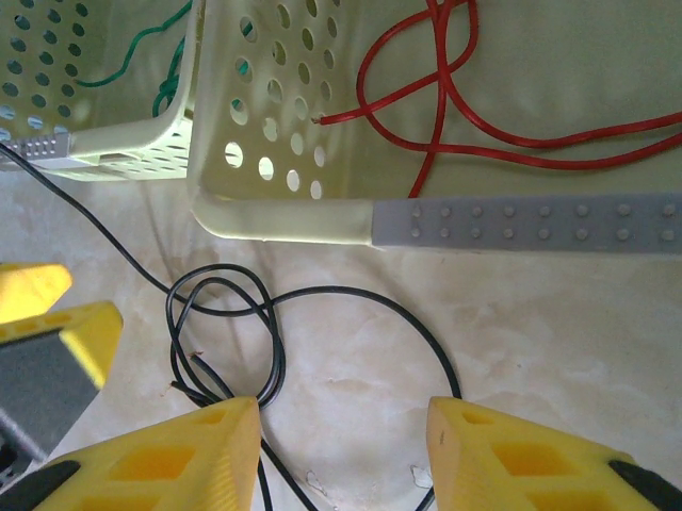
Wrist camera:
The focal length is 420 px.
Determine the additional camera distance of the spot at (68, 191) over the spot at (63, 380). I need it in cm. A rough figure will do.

About 14 centimeters

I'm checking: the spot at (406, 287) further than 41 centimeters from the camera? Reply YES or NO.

NO

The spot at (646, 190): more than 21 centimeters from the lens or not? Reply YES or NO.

NO

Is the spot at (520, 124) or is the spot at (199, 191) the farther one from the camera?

The spot at (520, 124)

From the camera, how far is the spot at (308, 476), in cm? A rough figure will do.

About 19 centimeters

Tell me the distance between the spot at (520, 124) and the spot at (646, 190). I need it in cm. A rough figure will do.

About 5 centimeters

